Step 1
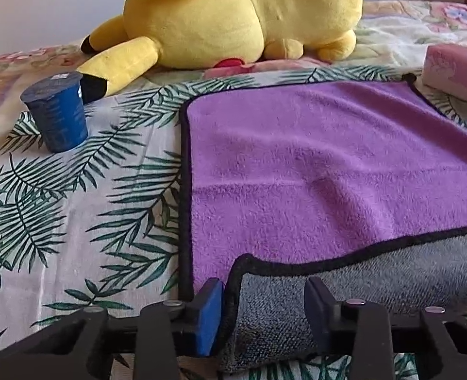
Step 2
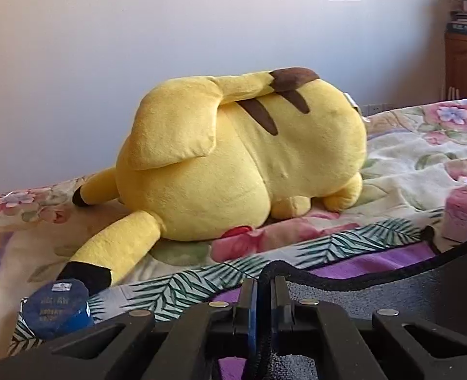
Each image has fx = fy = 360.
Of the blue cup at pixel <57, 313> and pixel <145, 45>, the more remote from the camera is pixel <145, 45>.
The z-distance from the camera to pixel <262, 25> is 54.3in.
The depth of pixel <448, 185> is 21.5in.
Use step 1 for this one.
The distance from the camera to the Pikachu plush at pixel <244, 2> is 18.8in.
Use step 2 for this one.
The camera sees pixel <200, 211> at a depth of 18.3in.
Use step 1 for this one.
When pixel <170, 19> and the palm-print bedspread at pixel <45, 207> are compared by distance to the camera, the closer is the palm-print bedspread at pixel <45, 207>.
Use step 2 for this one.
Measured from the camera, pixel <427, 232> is 15.7in away.
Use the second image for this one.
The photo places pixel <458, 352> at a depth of 2.7in.
